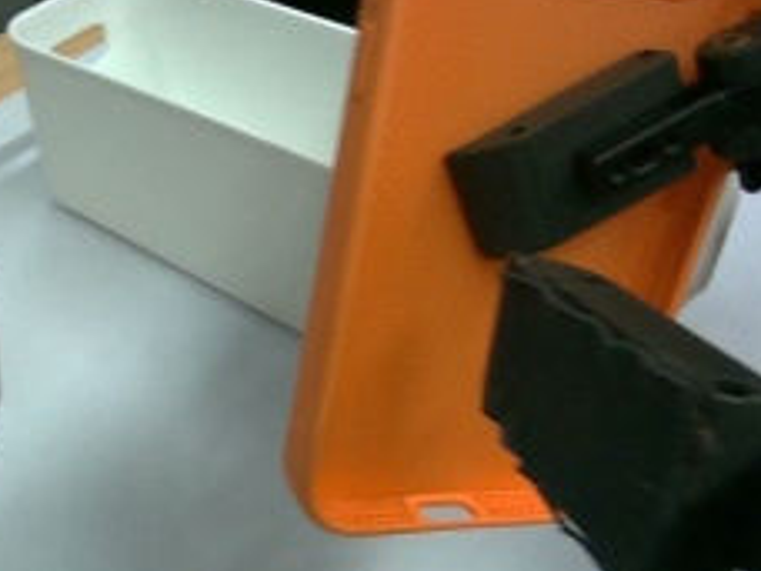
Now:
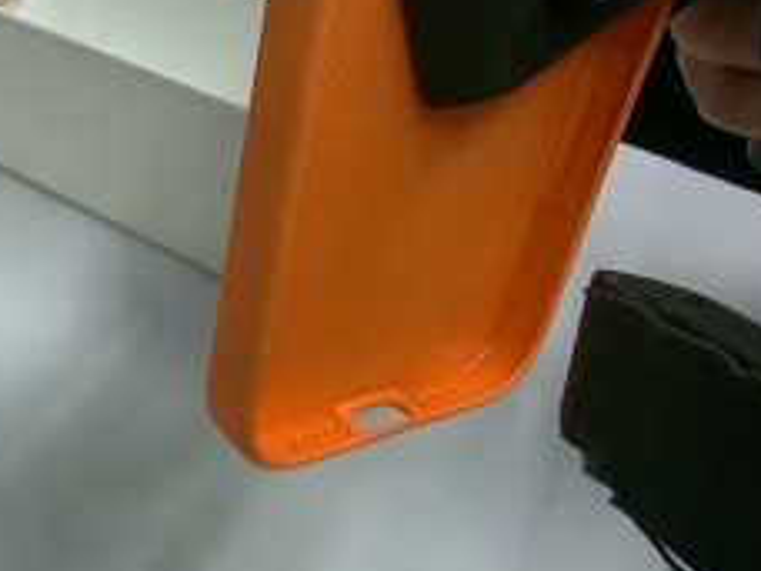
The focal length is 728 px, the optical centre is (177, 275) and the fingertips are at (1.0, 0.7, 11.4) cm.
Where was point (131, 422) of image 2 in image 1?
[212, 472]
